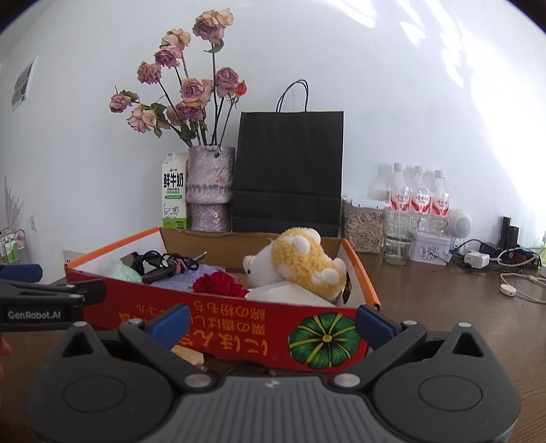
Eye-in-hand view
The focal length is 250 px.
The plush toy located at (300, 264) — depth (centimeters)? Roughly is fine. Roughly 29 cm
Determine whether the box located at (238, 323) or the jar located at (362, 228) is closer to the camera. The box
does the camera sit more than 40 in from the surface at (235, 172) No
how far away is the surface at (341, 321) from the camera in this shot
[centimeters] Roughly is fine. Roughly 18 cm
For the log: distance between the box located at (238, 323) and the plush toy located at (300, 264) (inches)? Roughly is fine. Roughly 5 in
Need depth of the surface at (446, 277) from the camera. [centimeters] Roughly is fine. Roughly 43 cm
